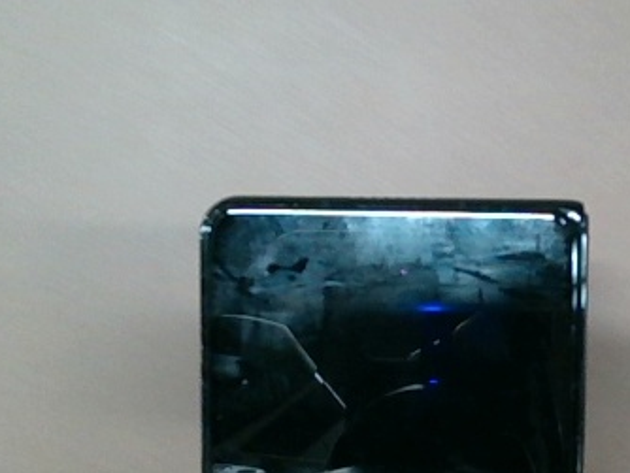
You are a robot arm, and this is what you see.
Input: What distance separates pixel [283, 362] from pixel [619, 319], in m? No need to be exact.
Output: It comes to 0.11 m.
Input: Am I right that pixel [102, 308] is closer to the camera than the long slim black phone at [391, 451], or not?
Output: no
Input: Distance of pixel [25, 17] relative to the long slim black phone at [391, 451], in m? No need to be exact.
Output: Around 0.16 m, point to point.
Input: Where along the depth axis is pixel [25, 17], counting from the camera, in m? No need to be exact.
Output: I'd estimate 0.21 m.
Input: Camera-to-pixel [391, 317] range, in m? No need to be exact.
Output: It's roughly 0.13 m from the lens.
Input: Can you measure pixel [391, 317] to pixel [621, 213], in m? No need to be exact.
Output: roughly 0.10 m
Input: What is the depth value of pixel [283, 362], in m? No need to be exact.
Output: Pixel [283, 362] sits about 0.13 m away.
